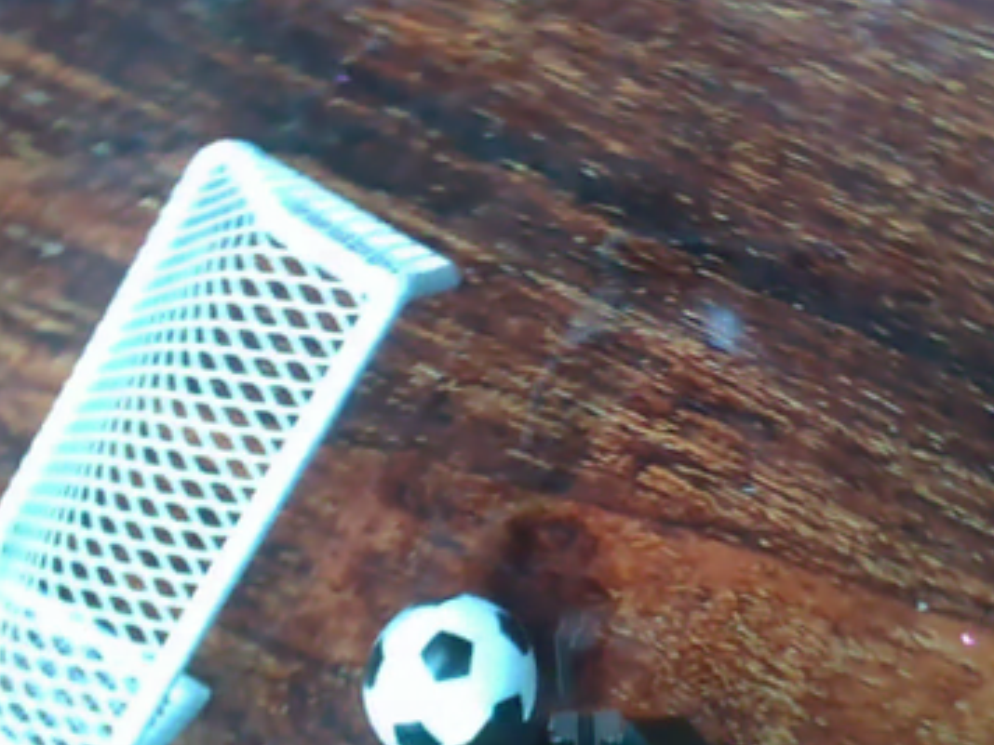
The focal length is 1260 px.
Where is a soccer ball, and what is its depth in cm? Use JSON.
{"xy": [453, 665], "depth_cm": 24.7}
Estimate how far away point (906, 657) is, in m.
0.278
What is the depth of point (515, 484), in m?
0.278
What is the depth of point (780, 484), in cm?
27.6
